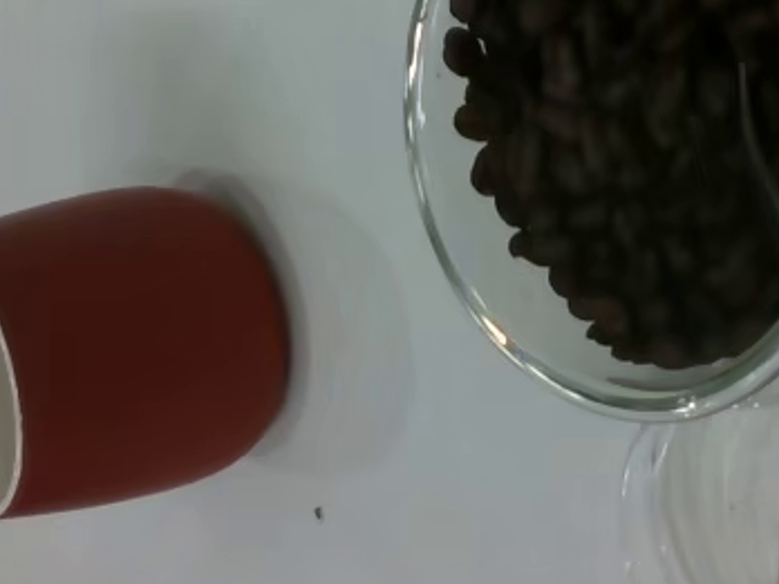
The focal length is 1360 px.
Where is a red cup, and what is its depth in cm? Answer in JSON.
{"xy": [101, 334], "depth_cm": 36.8}
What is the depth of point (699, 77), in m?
0.202
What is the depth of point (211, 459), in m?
0.407
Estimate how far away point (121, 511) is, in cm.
51.9
